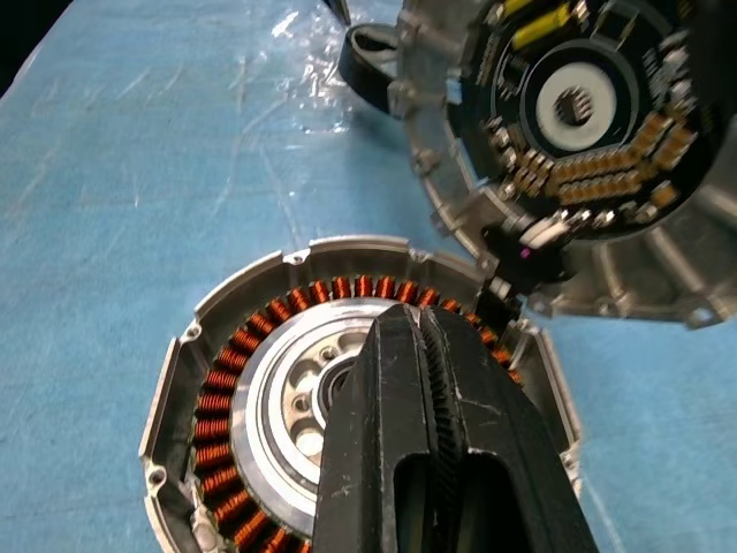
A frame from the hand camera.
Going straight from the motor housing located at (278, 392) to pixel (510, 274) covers 2.5 inches.
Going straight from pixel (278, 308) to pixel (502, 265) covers 2.4 inches.
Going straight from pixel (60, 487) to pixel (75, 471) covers 0.2 inches.
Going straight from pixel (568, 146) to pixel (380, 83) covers 4.7 inches.
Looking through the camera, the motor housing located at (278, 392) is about 4.4 inches away.
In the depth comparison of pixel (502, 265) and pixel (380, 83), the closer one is pixel (502, 265).
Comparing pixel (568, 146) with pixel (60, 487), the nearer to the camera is pixel (568, 146).
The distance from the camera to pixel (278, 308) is 5.0 inches.
